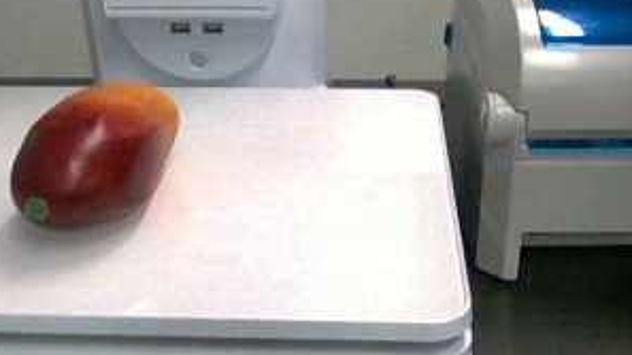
<question>In a right-to-left scan of the image, is the fruit at (88,164) met after or before the midpoint?</question>
<answer>after</answer>
<question>If your gaze crosses the photo side to side and lands on the fruit at (88,164) later than the blue lid at (571,7), which edge is it heading toward, right or left?</question>
<answer>left</answer>
